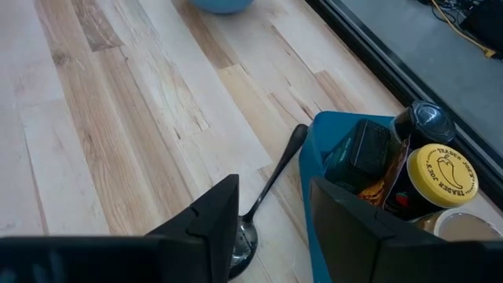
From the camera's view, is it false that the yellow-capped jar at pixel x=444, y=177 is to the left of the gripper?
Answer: Yes.
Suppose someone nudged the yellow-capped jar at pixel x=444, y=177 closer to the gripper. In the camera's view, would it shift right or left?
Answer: Left.
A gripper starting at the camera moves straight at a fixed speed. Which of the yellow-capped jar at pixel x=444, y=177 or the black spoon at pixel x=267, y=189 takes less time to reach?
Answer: The yellow-capped jar.
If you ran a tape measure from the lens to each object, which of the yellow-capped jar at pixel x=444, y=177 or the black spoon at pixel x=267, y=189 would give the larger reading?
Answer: The black spoon.
